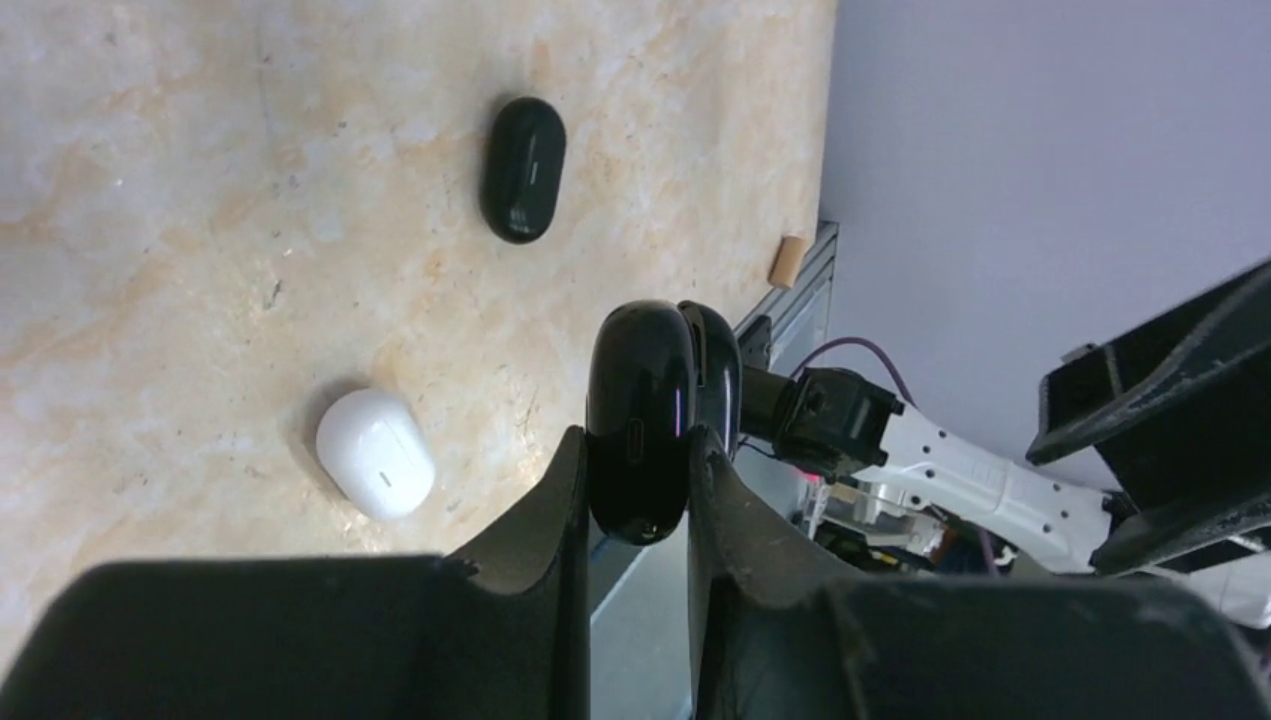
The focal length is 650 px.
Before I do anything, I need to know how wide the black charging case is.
3.4 centimetres.

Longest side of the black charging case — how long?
6.6 centimetres.

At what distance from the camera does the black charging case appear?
29.0 centimetres.

